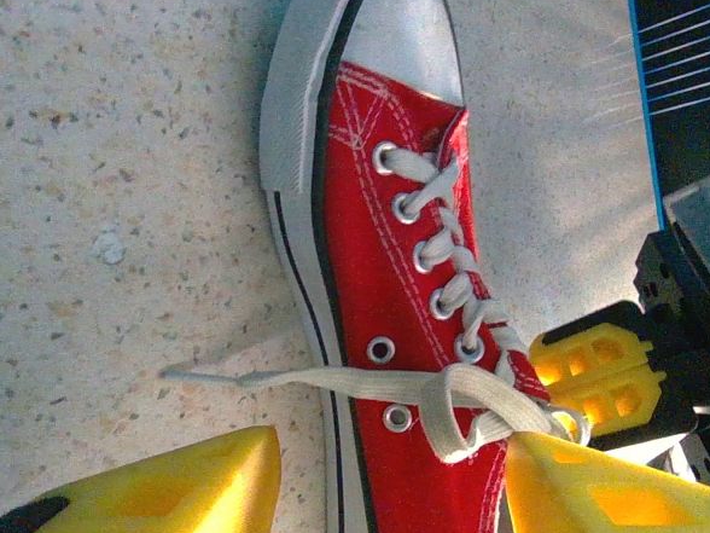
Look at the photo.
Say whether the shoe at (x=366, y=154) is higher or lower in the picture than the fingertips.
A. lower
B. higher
B
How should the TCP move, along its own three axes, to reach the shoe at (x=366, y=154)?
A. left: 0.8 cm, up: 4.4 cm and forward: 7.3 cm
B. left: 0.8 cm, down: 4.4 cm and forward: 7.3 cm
A
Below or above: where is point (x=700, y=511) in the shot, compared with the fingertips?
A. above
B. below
B
